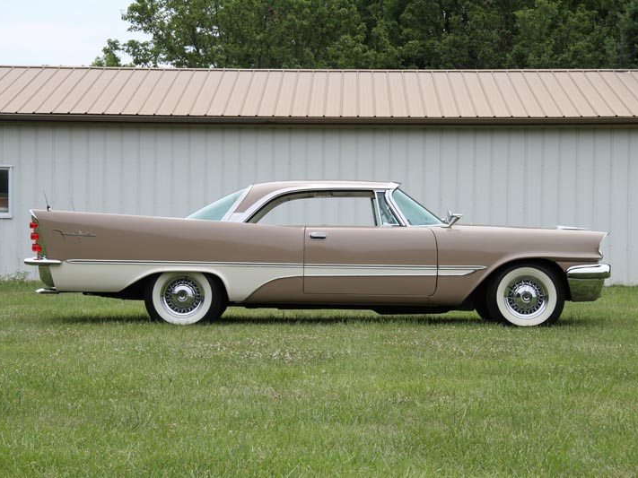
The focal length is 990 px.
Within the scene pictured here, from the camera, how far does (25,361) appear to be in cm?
695

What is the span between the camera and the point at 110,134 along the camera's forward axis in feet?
55.8

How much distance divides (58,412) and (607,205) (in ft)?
43.0

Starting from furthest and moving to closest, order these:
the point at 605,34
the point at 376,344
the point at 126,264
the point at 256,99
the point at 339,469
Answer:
1. the point at 605,34
2. the point at 256,99
3. the point at 126,264
4. the point at 376,344
5. the point at 339,469

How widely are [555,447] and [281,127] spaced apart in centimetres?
1276

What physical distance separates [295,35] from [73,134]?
918 inches

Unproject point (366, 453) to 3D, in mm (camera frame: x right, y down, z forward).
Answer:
(212, 957, 4409)

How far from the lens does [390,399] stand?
18.5 ft

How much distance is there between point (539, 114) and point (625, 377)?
10.7 meters

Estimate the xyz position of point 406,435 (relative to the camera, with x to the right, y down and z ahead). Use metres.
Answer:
(0.42, 0.95, 4.79)

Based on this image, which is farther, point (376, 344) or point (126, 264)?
point (126, 264)

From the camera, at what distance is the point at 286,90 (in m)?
18.4

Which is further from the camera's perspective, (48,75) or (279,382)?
(48,75)

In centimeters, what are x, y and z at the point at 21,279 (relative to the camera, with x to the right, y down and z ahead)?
(-499, 68, 1658)

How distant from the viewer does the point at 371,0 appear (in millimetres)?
43485

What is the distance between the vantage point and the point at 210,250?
31.4 feet

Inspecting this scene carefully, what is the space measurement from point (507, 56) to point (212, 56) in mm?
11341

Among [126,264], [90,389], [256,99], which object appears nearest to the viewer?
[90,389]

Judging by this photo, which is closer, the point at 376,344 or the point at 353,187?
the point at 376,344

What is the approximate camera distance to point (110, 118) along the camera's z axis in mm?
16759

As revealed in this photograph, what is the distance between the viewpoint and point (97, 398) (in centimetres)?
566

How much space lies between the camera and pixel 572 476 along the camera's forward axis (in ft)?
13.6

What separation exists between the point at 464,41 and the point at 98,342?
2969 cm
